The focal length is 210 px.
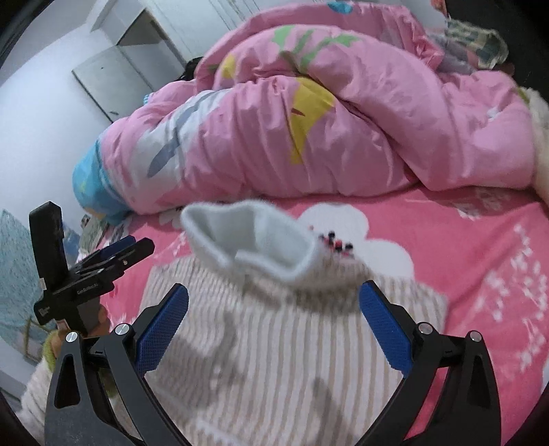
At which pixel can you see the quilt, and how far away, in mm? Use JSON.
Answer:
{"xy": [343, 130], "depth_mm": 247}

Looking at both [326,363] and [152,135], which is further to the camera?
[152,135]

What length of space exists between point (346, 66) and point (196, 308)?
0.388m

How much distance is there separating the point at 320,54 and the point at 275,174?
0.202m

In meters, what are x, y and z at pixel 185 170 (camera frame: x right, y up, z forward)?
(-0.158, 0.104, 0.354)

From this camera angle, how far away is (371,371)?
0.139 metres

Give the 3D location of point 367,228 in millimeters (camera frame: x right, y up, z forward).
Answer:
(133, -1, 274)

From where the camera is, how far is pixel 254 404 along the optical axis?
6.34 inches

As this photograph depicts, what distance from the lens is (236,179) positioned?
1.186ft

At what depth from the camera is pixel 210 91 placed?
0.378 metres

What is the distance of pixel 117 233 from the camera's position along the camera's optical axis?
2.410 feet

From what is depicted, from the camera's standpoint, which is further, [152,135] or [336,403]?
[152,135]

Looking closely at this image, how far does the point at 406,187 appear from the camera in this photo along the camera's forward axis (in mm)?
269

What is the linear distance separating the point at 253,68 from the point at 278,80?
0.280ft

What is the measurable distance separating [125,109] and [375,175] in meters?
3.091

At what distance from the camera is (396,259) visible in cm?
22.6

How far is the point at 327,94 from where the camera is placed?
9.42 inches

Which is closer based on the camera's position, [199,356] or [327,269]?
[327,269]
